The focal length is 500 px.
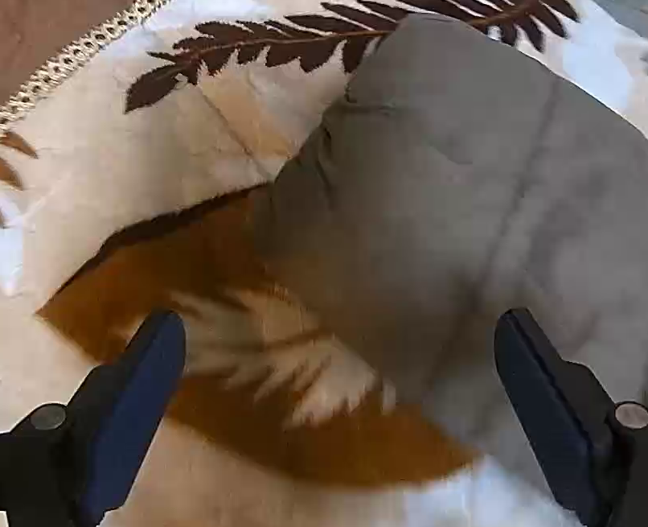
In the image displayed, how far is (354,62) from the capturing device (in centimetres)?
19.5

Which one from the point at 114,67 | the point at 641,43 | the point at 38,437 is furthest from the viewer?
the point at 641,43

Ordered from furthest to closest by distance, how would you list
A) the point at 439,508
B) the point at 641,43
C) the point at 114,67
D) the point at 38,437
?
the point at 641,43
the point at 114,67
the point at 439,508
the point at 38,437

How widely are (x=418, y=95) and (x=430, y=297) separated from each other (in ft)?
0.226

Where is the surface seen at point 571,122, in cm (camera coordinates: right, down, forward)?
(9.6, -5.2, 16.9)

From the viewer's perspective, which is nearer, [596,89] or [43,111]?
[43,111]

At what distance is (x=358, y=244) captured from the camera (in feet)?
0.490

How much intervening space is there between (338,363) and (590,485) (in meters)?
0.099

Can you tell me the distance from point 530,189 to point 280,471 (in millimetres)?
124

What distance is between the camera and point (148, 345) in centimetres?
9.3

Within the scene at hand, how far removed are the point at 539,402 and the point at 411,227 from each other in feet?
0.242

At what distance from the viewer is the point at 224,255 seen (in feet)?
0.545

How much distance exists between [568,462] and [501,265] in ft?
0.273

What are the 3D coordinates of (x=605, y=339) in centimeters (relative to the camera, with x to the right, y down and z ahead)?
(9.2, 2.8, 14.4)

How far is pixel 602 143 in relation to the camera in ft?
0.550

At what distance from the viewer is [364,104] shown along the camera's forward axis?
0.517 ft

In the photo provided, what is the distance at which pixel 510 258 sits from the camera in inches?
5.91

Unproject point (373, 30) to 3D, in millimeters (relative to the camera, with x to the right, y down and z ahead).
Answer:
(22, -102, 200)

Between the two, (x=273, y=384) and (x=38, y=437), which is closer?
(x=38, y=437)

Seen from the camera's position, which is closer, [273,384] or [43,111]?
[273,384]

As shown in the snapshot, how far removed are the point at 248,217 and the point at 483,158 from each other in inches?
3.31

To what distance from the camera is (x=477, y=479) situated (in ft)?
0.479

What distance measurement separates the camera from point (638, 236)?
6.15 inches
